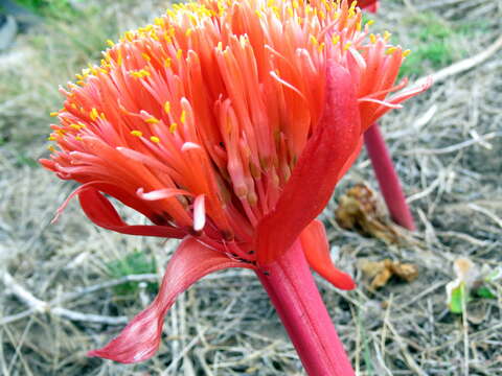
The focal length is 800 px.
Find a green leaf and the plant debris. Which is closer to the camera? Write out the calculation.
Green leaf: at (458, 299), depth ≈ 45.4 cm
Plant debris: at (366, 214), depth ≈ 51.8 cm
Comparison: 45.4 < 51.8
Closer to the camera: green leaf
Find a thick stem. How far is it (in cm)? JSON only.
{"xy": [388, 178], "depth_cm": 50.4}
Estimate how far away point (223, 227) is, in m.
0.344
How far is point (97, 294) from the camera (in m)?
0.544
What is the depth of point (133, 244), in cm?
57.1
